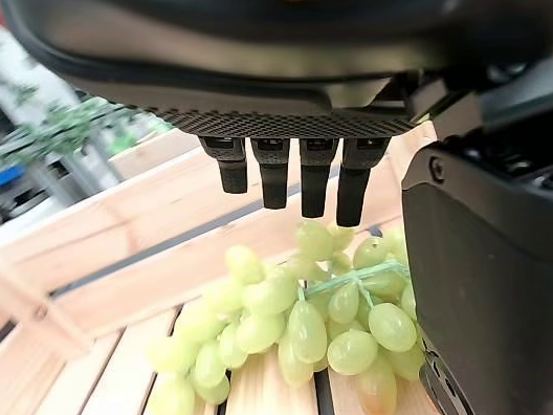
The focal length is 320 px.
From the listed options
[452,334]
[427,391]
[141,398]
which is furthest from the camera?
[141,398]

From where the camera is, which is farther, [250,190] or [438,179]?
[250,190]

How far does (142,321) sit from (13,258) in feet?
0.418

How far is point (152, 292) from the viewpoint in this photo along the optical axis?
1.031 ft

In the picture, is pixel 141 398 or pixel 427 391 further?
pixel 141 398

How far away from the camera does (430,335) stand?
95 mm

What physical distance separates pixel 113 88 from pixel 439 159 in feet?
0.219

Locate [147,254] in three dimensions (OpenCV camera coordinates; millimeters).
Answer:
(-121, 44, 302)

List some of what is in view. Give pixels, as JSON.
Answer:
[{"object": "green grapes", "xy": [295, 321]}]

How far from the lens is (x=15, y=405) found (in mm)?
267

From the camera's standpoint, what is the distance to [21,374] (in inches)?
11.24

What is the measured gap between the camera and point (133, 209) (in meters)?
0.286

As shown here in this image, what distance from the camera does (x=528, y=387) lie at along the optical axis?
0.221ft

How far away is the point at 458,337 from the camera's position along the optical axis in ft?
0.266

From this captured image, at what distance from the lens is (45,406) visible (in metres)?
0.271

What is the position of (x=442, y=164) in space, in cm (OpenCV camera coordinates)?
(3.5, -0.9, 6.5)

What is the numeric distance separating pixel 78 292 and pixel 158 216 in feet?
0.398

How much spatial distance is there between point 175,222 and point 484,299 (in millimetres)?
262
